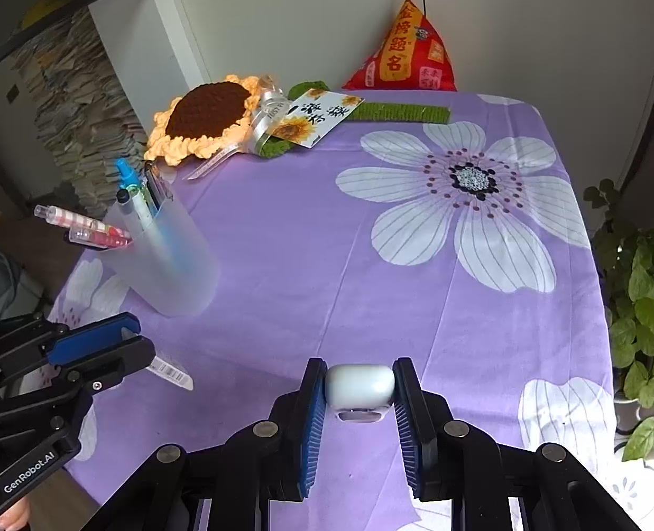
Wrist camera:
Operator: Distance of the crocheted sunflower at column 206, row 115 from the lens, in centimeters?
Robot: 37.8
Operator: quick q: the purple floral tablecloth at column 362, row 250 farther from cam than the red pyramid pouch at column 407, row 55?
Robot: No.
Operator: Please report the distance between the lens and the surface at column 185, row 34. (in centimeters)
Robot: 58.7
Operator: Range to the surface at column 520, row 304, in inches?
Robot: 7.9
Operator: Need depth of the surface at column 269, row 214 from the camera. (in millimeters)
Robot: 313
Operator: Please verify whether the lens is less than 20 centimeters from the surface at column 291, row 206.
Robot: No.
